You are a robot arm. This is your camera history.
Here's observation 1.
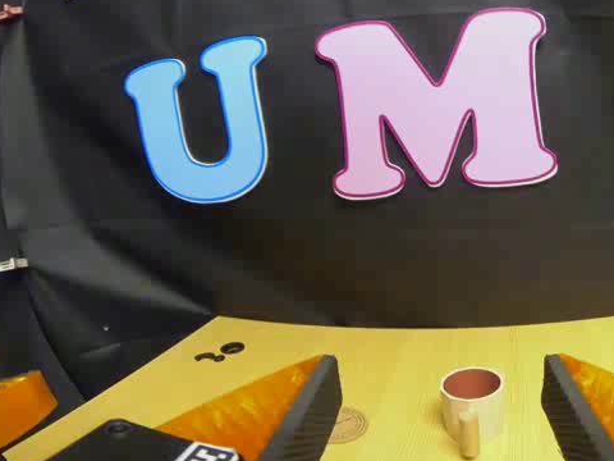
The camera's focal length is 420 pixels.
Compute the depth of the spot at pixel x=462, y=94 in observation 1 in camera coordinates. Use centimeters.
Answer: 48.4 cm
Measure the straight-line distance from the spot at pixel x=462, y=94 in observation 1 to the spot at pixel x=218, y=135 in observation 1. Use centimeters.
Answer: 38.7 cm
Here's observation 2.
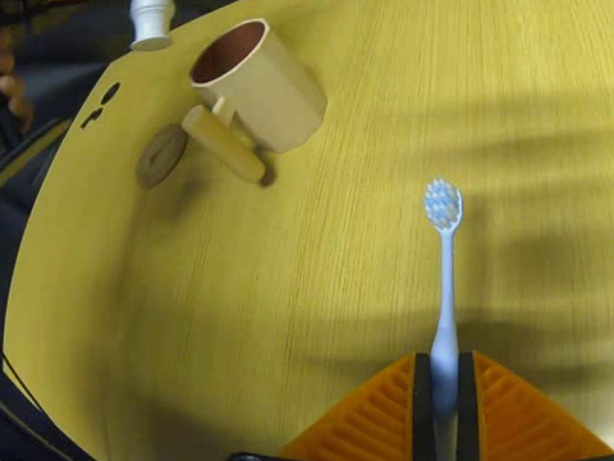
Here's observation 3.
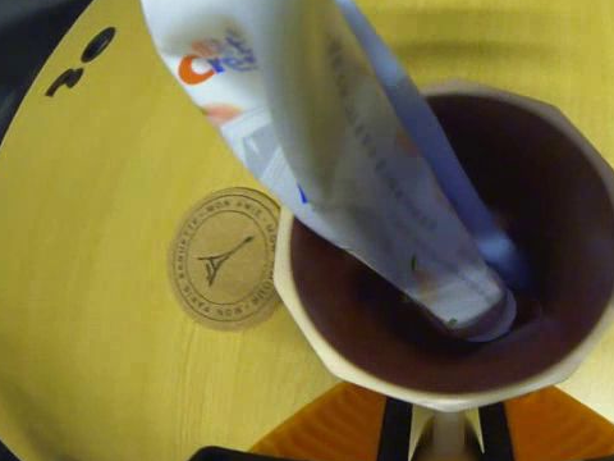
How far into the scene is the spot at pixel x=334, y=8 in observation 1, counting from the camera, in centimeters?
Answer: 48.4 cm
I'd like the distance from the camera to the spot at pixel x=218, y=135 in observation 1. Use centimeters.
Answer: 64.6 cm
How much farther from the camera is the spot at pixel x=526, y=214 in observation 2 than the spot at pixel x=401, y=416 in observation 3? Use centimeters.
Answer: 12.0 cm
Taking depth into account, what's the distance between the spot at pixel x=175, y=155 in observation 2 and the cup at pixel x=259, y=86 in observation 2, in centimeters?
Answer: 20.1 cm
